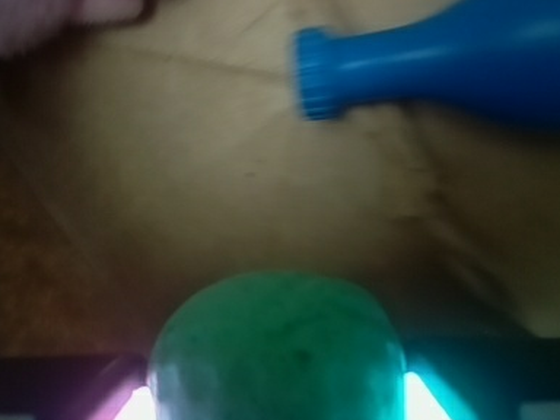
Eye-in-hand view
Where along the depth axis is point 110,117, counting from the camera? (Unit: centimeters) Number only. 12.1
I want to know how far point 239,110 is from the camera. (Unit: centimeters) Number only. 11.3
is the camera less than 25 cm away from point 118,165 Yes.
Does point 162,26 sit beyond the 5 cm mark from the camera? Yes.
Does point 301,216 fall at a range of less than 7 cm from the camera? No.
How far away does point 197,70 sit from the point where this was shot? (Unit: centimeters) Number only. 11.4
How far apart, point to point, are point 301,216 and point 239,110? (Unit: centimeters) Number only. 2.9
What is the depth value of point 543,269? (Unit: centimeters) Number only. 10.7
